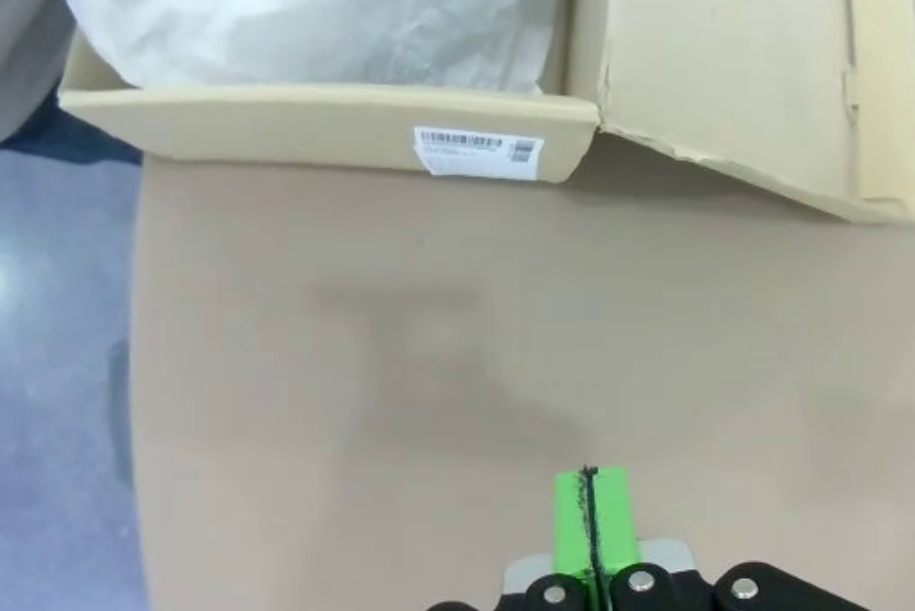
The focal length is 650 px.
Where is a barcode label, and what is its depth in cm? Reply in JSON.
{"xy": [478, 150], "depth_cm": 25.7}
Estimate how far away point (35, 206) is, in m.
1.119
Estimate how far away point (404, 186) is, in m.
0.328
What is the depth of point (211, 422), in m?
0.315
